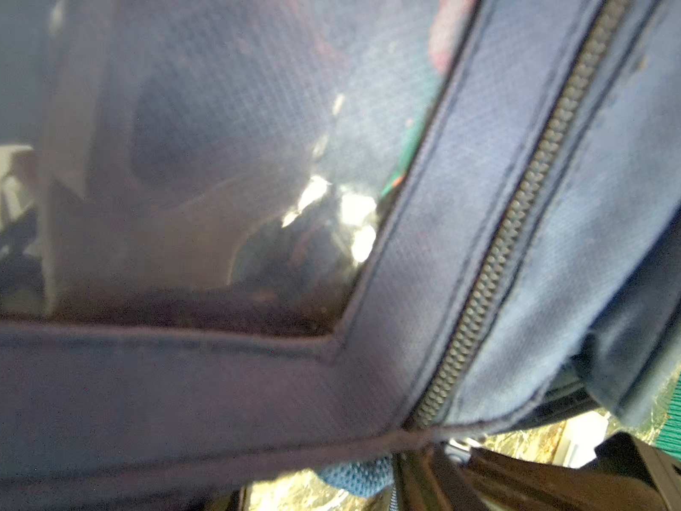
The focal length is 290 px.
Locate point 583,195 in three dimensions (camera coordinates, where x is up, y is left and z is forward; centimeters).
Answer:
(1.3, -5.5, 6.8)

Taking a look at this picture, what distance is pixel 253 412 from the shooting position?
2.89 inches

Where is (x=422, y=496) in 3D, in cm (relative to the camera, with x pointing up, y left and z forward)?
(-4.9, -1.8, 6.6)

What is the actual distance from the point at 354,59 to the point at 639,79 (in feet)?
0.182

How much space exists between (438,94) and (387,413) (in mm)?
77

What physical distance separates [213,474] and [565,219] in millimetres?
98

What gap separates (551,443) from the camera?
0.942 ft

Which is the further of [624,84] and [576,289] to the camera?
[576,289]

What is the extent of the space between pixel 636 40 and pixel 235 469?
118mm

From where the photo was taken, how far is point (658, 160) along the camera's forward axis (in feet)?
0.227

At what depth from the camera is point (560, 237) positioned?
0.237 ft

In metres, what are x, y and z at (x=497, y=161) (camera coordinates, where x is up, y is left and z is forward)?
(0.019, -0.033, 0.063)

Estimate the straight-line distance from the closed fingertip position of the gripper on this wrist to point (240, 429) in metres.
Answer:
0.031

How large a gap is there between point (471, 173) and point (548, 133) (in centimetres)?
1.6

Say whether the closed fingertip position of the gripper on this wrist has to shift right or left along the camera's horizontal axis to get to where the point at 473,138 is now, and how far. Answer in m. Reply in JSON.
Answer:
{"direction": "right", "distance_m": 0.034}

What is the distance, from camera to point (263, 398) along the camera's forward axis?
7.5 centimetres

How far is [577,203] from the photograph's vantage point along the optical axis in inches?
2.69

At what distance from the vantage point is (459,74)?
0.056 m

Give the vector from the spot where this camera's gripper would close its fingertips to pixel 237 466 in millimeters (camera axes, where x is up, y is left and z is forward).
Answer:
(1, 18, -26)

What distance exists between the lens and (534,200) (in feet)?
0.215

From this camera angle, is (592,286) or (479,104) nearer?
(479,104)

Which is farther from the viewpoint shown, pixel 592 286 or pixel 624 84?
pixel 592 286

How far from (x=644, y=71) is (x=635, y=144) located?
0.014 meters

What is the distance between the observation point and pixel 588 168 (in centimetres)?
6.5
